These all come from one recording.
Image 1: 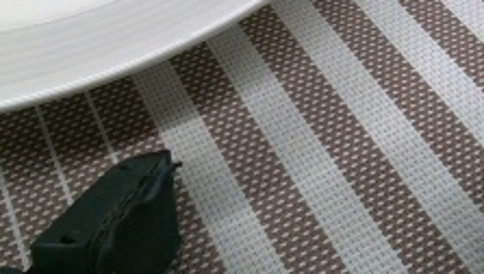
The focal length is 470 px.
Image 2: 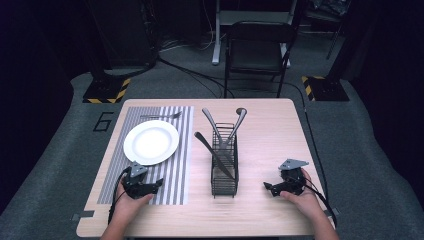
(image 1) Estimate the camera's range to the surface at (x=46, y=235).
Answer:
~6.6 cm
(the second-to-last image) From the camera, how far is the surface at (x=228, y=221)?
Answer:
~10.8 cm
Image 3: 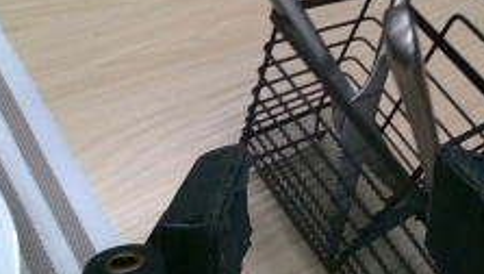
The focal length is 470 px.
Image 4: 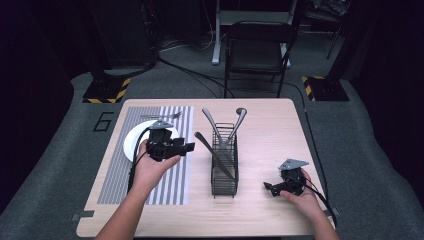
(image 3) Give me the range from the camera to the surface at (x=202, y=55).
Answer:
~38.3 cm
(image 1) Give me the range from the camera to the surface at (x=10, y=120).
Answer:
~12.9 cm
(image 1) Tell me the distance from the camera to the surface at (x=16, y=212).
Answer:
~11.5 cm
